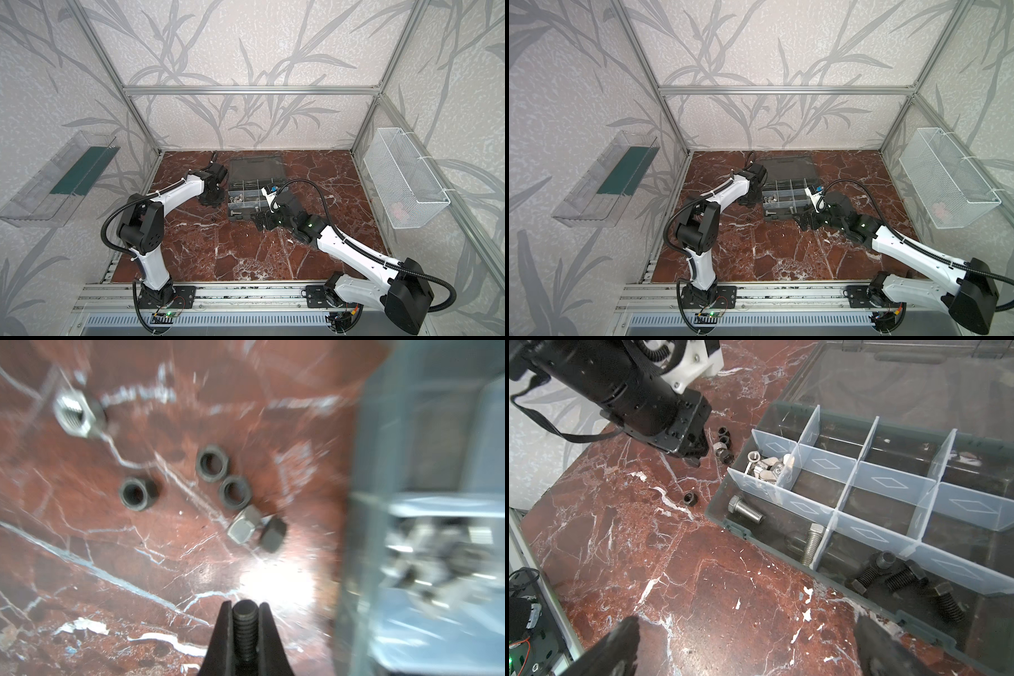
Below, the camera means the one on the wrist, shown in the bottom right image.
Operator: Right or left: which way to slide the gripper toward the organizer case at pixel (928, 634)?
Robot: Right
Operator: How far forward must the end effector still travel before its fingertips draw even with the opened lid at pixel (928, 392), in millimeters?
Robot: 281 millimeters
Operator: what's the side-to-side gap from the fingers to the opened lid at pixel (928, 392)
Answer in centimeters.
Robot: Right: 26.8 centimeters
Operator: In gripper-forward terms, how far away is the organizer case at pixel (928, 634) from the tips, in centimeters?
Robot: 4.7 centimeters
